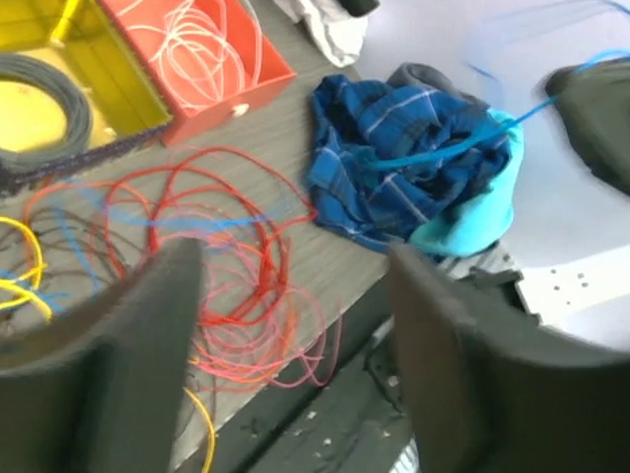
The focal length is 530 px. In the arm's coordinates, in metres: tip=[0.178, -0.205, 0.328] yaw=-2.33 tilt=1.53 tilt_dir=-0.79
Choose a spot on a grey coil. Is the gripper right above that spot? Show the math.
Grey coil: pixel (3, 66)
Going straight down, the gripper lands at: (24, 441)
Offset right in the image ≈ -0.107 m
Offset up in the image ≈ 0.287 m
Image right, in the arm's axes = (cos(yaw), sin(yaw)) = (cos(-2.33), sin(-2.33)) = (-0.688, -0.725)
Image up, in the arm's axes = (-sin(yaw), cos(yaw)) = (0.725, -0.688)
Move = offset right × image right + offset up × image up = -0.107 × (-0.688, -0.725) + 0.287 × (0.725, -0.688) = (0.282, -0.120) m
Goal = tip + move = (0.178, -0.205) + (0.282, -0.120) = (0.460, -0.325) m
Distance to move = √(0.282² + (-0.120)²) = 0.306 m
Lined up (within 0.02 m)? 0.306 ≥ 0.02, so no
